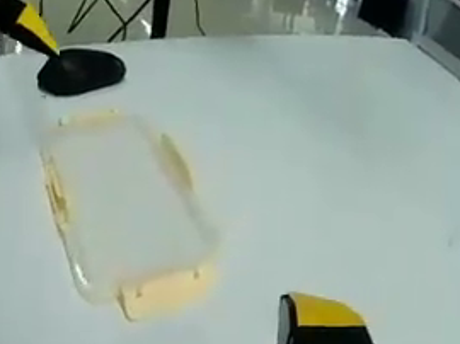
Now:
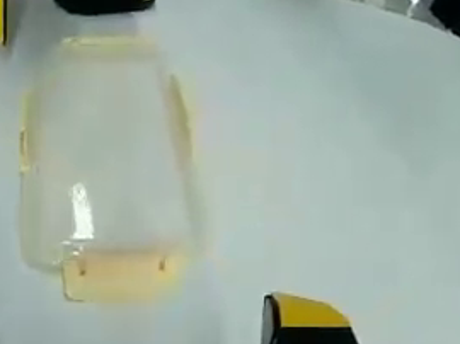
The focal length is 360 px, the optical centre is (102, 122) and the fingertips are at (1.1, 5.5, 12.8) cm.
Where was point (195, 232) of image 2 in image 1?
[214, 247]
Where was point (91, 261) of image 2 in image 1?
[144, 285]
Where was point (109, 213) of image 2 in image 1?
[142, 247]
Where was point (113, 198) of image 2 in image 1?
[141, 235]
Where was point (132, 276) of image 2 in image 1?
[175, 289]
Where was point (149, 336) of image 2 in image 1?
[202, 331]
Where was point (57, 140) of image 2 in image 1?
[79, 200]
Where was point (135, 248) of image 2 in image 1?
[171, 268]
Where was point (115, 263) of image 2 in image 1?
[159, 282]
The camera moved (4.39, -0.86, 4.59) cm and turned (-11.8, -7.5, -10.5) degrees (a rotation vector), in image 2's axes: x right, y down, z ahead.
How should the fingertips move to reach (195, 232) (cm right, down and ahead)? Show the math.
In image 1: (214, 247)
Lens distortion: large, but it mostly cancels out here
Corrected for the turn = (214, 247) rotated by (11.8, 7.5, 10.5) degrees = (242, 195)
Parallax in x = 242 − 195 = 47 px
Pixels from centre = 242 − 102 = 140 px
Depth = (focal length × move right − pixels from centre × move ahead) / parallax = (360 × 4.39 − 140 × 4.59) / 47 = (1580.4 − 642.6) / 47 = 937.8 / 47 = 20.0 cm
Right of the camera ≈ 5.4 cm
Down from the camera ≈ 6.4 cm
Offset = (right, down, depth) − fingertips = (5.4, 6.4, 20.0) − (1.1, 5.5, 12.8) = (4.3, 0.9, 7.2) cm
Between the fingers? no
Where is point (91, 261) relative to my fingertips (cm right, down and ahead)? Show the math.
In image 1: (144, 285)
Lens distortion: large, but it mostly cancels out here
Corrected for the turn = (144, 285) rotated by (11.8, 7.5, 10.5) degrees = (165, 213)
Parallax in x = 165 − 91 = 74 px
Pixels from centre = 165 − 102 = 63 px
Depth = (focal length × move right − pixels from centre × move ahead) / parallax = (360 × 4.39 − 63 × 4.59) / 74 = (1580.4 − 289.17) / 74 = 1291.23 / 74 = 17.4 cm
Right of the camera ≈ -0.6 cm
Down from the camera ≈ 7.1 cm
Offset = (right, down, depth) − fingertips = (-0.6, 7.1, 17.4) − (1.1, 5.5, 12.8) = (-1.7, 1.6, 4.6) cm
Between the fingers? no
